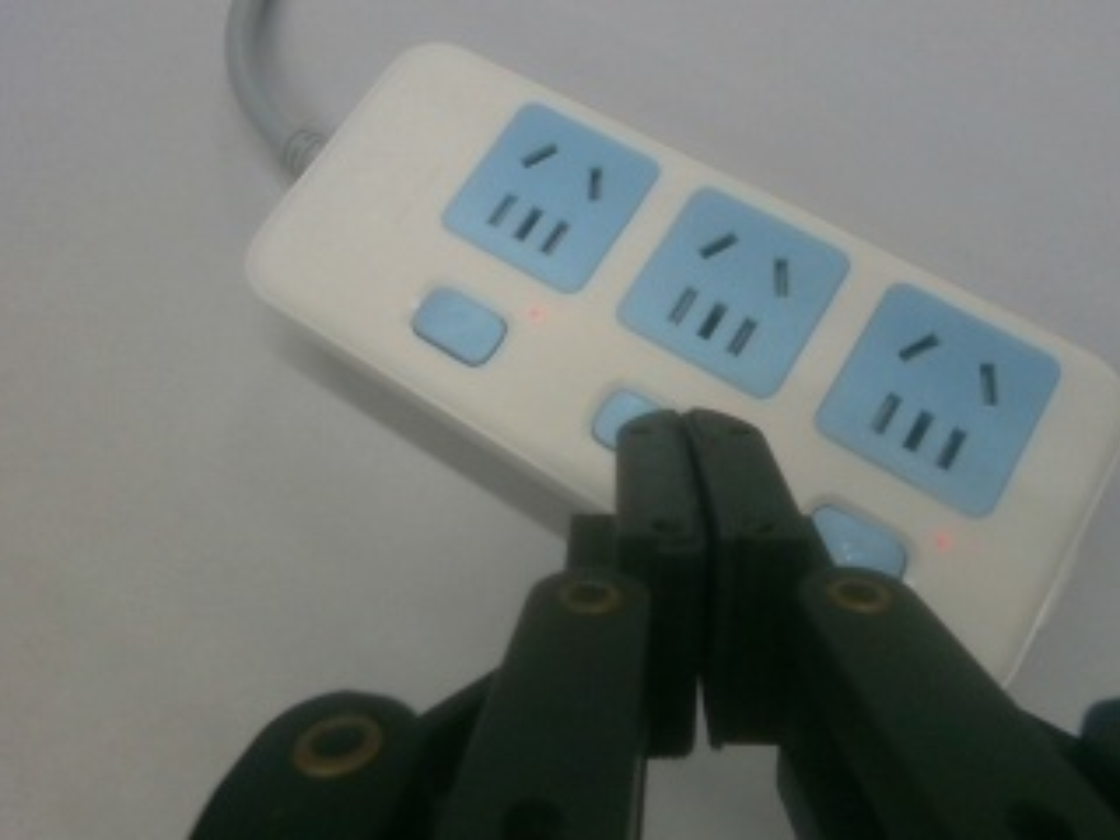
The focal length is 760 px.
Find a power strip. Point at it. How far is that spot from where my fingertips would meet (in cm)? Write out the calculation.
Where the fingertips would meet: at (675, 464), depth ≈ 11.2 cm
Power strip: at (558, 278), depth ≈ 14.7 cm
Forward = object depth - fingertip depth = 14.7 - 11.2 = 3.5 cm
Right of the fingertips ≈ -2.0 cm
Down from the fingertips ≈ -3.4 cm
Distance = √(forward² + right² + down²) = √(3.5² + (-2.0)² + (-3.4)²) = 5.3 cm
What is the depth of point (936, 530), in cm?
12.9
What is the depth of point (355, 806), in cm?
5.0
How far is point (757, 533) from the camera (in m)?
0.08
